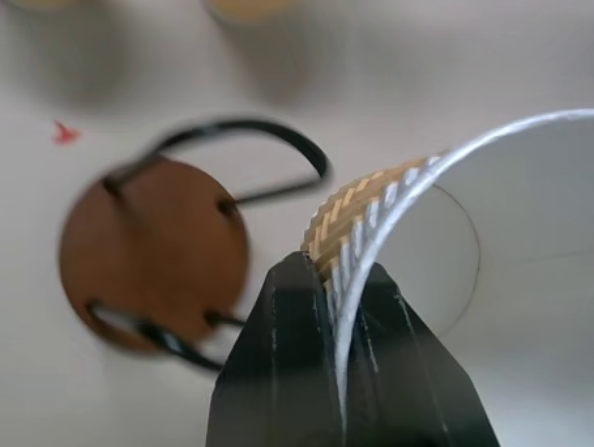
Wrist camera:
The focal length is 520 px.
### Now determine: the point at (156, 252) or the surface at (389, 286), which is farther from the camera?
The point at (156, 252).

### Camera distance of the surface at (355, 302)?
7.0 cm.

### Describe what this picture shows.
A dark gripper is at the rim of a white paper cup with a brown patterned outside, near a round brown object with black loops on a pale surface.

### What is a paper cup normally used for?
Holding drinks

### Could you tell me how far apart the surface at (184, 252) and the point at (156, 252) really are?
1.6 cm.

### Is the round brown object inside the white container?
No, it is outside it, on the pale surface to the left.

